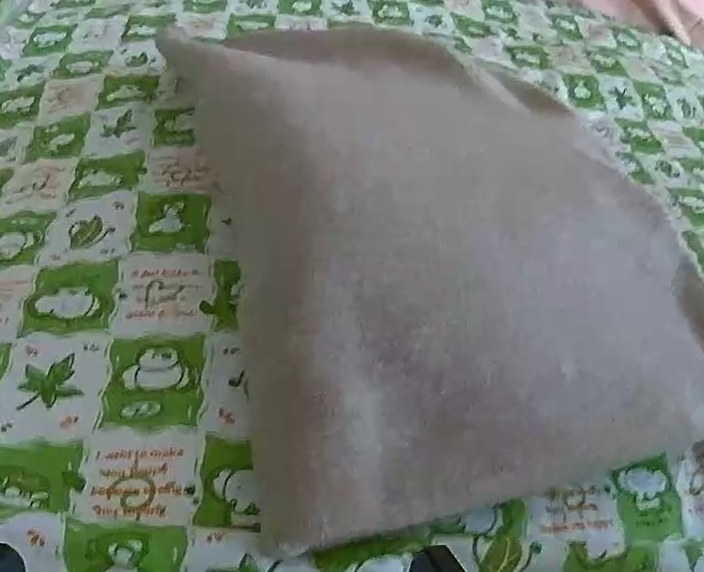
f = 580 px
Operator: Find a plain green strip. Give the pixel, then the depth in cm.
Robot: I don't see the plain green strip anywhere in the frame.
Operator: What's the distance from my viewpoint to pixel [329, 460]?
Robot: It's about 16.2 cm away.
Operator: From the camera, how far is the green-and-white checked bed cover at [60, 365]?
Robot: Looks like 20.5 cm.
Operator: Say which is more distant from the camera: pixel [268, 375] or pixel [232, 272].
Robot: Pixel [232, 272] is further.
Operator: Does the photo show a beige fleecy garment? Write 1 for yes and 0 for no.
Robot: 1
